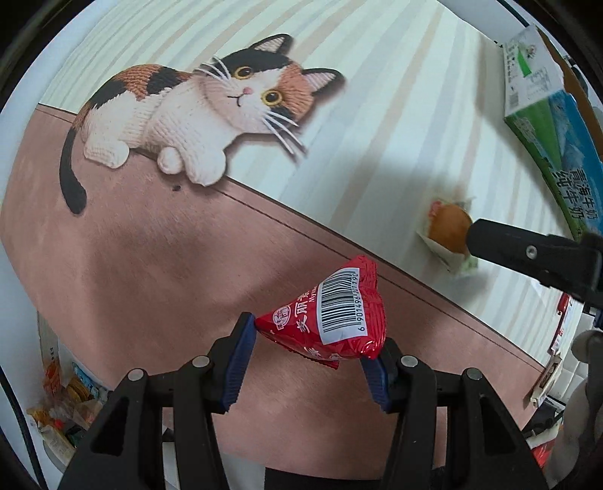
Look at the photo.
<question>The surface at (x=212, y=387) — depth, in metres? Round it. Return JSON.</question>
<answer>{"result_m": 0.06}</answer>
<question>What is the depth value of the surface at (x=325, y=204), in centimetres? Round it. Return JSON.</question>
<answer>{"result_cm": 20}</answer>
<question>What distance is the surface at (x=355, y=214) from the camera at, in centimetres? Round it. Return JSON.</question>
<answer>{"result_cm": 20}</answer>
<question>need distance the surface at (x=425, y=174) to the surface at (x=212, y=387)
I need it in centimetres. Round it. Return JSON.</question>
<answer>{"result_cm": 24}</answer>
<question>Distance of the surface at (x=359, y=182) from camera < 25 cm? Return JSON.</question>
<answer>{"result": true}</answer>
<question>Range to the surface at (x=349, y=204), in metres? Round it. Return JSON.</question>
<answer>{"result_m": 0.20}</answer>
